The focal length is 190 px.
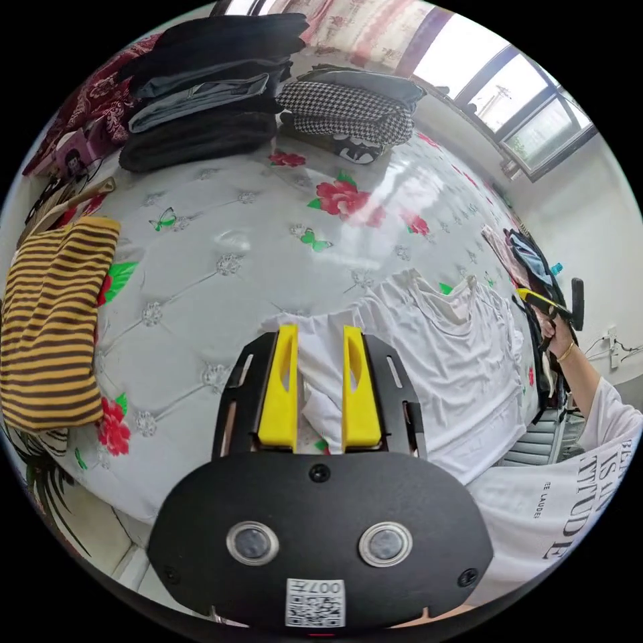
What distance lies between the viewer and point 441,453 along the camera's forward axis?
0.762 ft

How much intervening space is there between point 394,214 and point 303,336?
317 millimetres

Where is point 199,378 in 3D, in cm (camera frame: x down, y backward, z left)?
(5.5, -17.7, 13.6)

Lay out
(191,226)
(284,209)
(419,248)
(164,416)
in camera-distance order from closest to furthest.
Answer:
(164,416)
(191,226)
(284,209)
(419,248)

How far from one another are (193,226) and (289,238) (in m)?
0.146

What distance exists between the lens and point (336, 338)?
0.233 metres

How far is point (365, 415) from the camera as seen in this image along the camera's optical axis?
0.227 feet

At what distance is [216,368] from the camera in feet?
0.608

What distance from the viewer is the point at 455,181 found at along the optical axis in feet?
1.883

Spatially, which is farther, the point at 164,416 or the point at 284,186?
the point at 284,186

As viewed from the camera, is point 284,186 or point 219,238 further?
point 284,186

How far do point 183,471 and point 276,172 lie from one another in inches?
19.05

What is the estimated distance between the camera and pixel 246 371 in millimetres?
84

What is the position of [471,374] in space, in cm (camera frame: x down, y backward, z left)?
(8.8, -28.6, -28.0)

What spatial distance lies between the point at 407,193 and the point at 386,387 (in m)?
0.507

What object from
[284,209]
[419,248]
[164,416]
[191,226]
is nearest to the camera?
[164,416]

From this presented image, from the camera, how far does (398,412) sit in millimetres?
70

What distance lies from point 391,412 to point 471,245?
1.952 ft

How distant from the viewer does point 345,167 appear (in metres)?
0.341

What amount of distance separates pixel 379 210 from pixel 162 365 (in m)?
0.431

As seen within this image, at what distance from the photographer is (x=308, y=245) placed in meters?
0.255

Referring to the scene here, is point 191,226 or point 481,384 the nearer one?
point 191,226

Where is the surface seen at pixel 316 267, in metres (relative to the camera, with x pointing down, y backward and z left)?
(-0.081, -0.250, 0.009)
